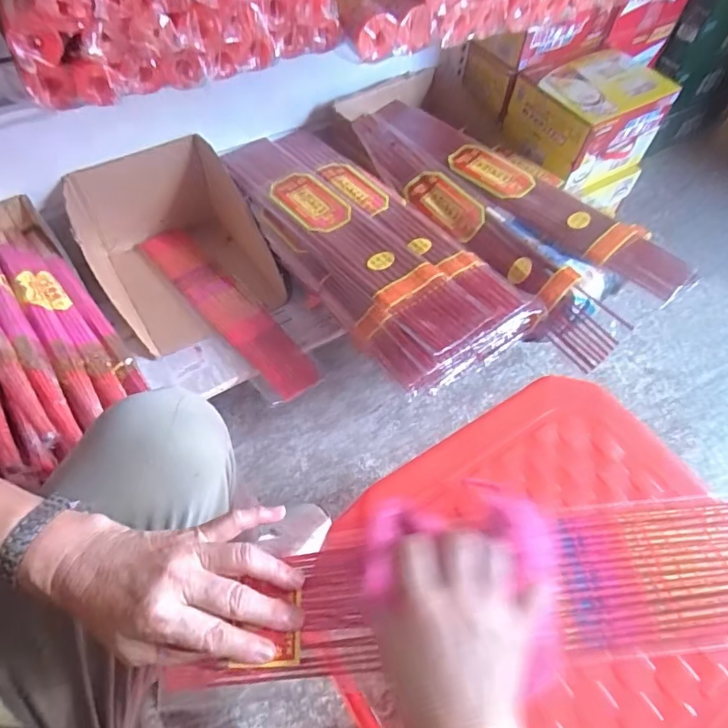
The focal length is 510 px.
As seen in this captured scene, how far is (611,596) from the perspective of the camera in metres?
0.37

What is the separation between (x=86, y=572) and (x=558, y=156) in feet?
3.75

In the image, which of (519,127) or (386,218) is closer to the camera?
(386,218)

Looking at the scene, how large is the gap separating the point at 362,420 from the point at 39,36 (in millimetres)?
736

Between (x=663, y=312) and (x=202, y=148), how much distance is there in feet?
3.53

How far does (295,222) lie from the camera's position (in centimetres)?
89.5

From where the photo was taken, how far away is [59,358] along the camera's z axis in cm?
66.3

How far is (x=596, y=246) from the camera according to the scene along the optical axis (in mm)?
890

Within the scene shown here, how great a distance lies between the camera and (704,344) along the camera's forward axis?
3.770ft

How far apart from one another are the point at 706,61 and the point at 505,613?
1760 millimetres

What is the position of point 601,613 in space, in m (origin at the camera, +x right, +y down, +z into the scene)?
(0.169, 0.177, 0.362)

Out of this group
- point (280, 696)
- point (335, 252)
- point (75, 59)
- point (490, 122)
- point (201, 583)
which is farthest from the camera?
point (490, 122)

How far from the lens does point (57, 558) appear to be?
1.085ft

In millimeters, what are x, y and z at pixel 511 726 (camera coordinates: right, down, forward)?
(81, 198, 279)

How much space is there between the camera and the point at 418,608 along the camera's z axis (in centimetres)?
30.5

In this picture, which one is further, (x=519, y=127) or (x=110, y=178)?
(x=519, y=127)

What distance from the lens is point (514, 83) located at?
112.9cm

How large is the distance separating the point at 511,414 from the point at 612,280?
21.21 inches

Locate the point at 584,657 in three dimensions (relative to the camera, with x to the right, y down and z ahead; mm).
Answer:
(151, 200, 349)

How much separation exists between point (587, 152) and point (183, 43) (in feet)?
3.08

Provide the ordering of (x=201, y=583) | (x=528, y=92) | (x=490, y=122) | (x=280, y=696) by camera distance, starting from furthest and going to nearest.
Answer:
(x=490, y=122) > (x=528, y=92) > (x=280, y=696) > (x=201, y=583)

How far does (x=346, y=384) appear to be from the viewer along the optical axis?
1.02 meters

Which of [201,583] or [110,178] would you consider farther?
[110,178]
